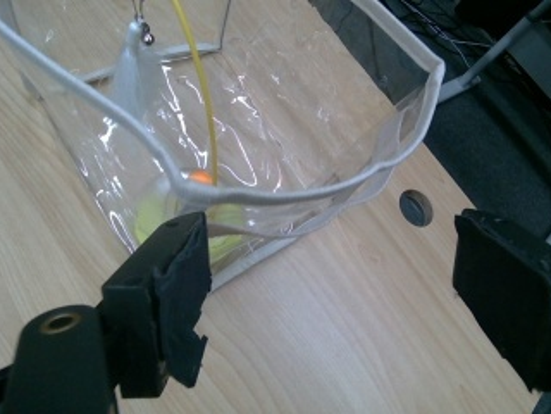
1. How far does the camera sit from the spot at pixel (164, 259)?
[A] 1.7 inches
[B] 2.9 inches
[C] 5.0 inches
[B] 2.9 inches
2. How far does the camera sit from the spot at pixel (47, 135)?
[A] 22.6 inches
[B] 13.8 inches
[B] 13.8 inches
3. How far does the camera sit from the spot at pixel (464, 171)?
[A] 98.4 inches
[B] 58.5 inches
[B] 58.5 inches
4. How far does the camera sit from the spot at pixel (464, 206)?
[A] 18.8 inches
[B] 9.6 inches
[A] 18.8 inches
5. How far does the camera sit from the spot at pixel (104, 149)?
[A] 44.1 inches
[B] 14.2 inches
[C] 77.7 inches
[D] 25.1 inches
[B] 14.2 inches
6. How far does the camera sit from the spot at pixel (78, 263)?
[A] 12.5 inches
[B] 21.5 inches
[A] 12.5 inches
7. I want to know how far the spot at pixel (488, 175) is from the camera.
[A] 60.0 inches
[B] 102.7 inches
[A] 60.0 inches
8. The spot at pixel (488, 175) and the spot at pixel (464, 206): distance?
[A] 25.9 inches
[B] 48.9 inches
[B] 48.9 inches
